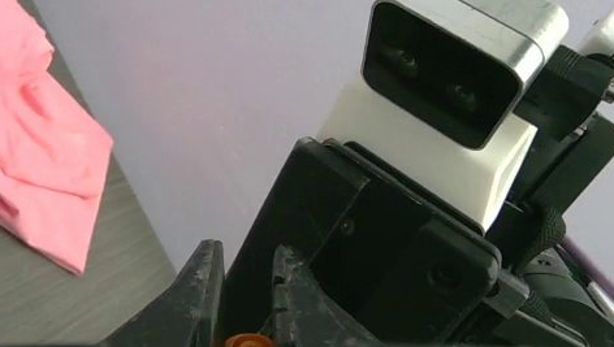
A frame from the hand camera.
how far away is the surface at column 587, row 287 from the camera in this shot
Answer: 27.6 centimetres
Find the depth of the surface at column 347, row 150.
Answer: 16.4 centimetres
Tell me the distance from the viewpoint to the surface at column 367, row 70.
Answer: 16.2 centimetres
